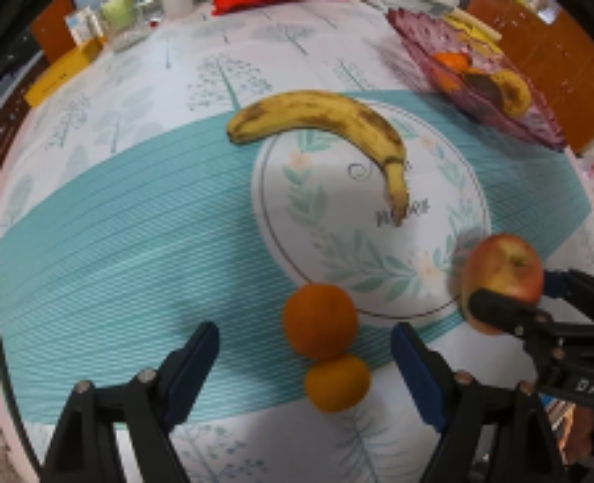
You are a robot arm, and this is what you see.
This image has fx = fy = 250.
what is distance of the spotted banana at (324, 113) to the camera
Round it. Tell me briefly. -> Roughly 0.17 metres from the viewpoint.
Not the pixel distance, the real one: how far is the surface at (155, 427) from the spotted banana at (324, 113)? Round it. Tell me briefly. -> 0.20 metres
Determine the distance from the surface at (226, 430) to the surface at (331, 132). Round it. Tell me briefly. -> Around 0.23 metres.
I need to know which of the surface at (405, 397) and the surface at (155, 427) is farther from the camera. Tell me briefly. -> The surface at (405, 397) is the more distant one.
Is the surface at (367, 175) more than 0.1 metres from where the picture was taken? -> Yes.
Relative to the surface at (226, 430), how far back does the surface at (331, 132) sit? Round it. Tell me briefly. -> The surface at (331, 132) sits 0.08 metres further back.
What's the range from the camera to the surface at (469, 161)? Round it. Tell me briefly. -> Close to 0.20 metres.
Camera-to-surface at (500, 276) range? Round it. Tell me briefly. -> 0.11 metres.
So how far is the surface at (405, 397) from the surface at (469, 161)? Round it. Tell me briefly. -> They're about 0.22 metres apart.
